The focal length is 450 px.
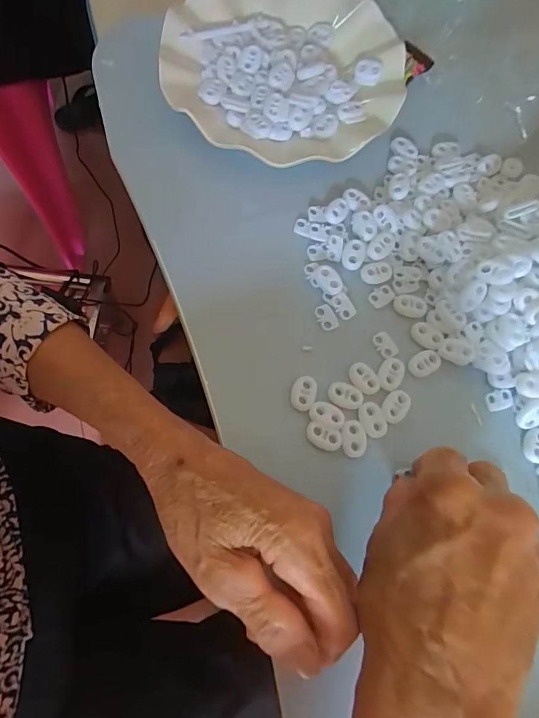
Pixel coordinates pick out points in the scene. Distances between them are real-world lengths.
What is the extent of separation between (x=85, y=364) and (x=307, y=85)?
0.854 ft

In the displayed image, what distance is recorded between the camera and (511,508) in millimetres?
199

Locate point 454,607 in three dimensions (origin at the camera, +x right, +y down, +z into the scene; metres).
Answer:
(0.068, 0.093, 0.181)

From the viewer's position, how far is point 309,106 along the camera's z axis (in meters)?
0.332

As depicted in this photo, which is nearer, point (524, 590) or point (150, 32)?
point (524, 590)

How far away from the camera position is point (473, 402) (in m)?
0.310

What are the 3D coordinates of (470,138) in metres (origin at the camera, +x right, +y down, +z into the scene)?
(0.155, -0.174, 0.372)

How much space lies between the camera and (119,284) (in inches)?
45.07

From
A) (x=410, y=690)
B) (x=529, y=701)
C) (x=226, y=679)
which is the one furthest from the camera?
(x=226, y=679)

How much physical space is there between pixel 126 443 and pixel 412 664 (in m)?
0.156

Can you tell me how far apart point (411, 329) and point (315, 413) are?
3.55 inches

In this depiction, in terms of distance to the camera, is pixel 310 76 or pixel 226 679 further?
pixel 226 679

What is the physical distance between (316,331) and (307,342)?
0.42 inches

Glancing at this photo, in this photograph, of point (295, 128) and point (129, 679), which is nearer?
point (295, 128)

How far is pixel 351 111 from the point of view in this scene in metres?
0.345

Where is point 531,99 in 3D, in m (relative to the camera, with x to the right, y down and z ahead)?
(0.194, -0.196, 0.361)

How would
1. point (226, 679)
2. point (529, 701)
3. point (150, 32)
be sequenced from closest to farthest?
point (529, 701), point (150, 32), point (226, 679)

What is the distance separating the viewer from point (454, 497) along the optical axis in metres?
0.199

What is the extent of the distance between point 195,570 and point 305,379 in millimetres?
133

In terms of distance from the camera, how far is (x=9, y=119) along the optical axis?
0.703 meters

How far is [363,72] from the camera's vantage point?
35.6 centimetres

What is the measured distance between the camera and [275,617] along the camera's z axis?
0.193 meters

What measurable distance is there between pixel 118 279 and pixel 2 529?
893mm
